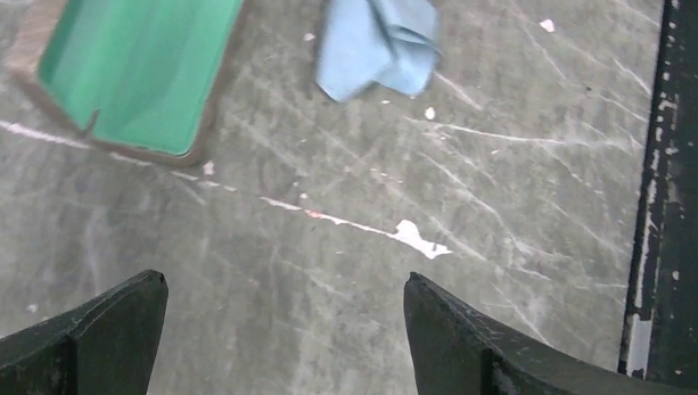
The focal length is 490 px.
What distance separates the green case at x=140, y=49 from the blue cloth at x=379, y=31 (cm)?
15.5 cm

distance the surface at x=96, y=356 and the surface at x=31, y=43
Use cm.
19.1 cm

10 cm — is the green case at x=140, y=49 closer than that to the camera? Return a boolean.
false

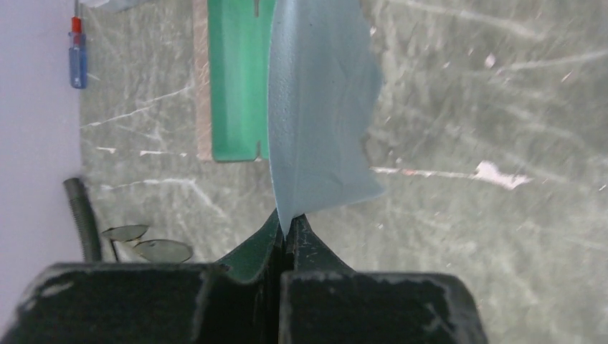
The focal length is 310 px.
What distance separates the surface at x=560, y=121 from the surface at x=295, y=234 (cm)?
21.0 cm

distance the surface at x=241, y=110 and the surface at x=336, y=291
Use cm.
27.9 cm

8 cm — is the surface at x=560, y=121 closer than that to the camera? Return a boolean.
false

